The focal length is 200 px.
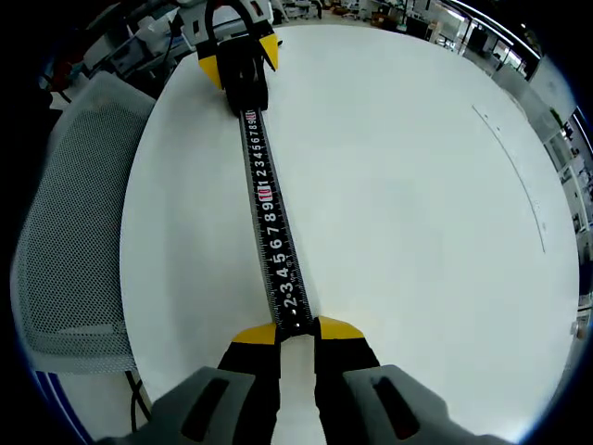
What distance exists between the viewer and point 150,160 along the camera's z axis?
0.597 feet

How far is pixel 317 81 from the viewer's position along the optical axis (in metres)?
0.21

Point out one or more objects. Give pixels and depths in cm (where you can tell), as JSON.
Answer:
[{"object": "blade", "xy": [271, 233], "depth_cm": 13.4}, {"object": "mesh chair", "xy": [75, 241]}]

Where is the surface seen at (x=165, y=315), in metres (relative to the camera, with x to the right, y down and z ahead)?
(-0.117, 0.075, 0.129)

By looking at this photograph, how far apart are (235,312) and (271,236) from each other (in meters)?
0.06

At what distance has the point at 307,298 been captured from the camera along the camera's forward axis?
0.12 metres

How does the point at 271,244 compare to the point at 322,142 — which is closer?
the point at 271,244

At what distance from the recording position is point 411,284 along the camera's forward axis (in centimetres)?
13.0

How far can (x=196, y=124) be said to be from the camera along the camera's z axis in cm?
19.2

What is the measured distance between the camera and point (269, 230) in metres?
0.14

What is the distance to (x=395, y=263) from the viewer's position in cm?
13.5

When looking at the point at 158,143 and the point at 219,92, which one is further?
the point at 219,92

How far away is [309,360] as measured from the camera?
0.385 ft

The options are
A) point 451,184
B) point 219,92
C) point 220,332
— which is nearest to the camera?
point 220,332

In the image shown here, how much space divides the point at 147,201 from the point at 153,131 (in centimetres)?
13.1

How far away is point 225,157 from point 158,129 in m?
0.15

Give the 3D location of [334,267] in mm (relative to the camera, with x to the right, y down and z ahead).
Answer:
(25, 27, 137)

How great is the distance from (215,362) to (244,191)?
0.471ft
